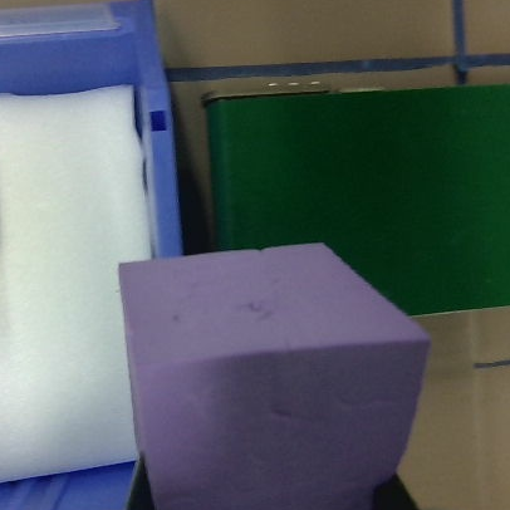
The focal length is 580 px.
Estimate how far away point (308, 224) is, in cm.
37.0
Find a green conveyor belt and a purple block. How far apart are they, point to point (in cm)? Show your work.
Green conveyor belt: at (464, 196), depth: about 38.2 cm
Purple block: at (276, 372), depth: about 11.0 cm
Gap across the image: about 16.7 cm
Depth gap = 38.2 - 11.0 = 27.2 cm
Distance = sqrt(gap across the image^2 + depth gap^2) = sqrt(16.7^2 + 27.2^2) = 31.9 cm
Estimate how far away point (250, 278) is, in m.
0.139
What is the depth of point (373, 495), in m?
0.128
